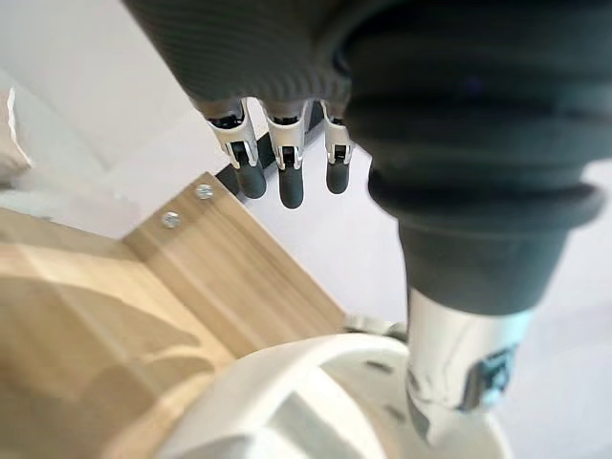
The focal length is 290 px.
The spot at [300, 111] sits 10.3 cm from the camera.
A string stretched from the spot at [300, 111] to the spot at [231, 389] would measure 9.4 cm.
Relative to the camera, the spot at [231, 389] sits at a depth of 8.5 cm.
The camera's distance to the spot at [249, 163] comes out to 14.3 cm.
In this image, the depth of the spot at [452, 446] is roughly 11.3 cm.
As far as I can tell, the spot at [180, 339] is 13.3 cm from the camera.
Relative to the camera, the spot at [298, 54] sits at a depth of 5.7 cm.
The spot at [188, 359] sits 12.5 cm from the camera.
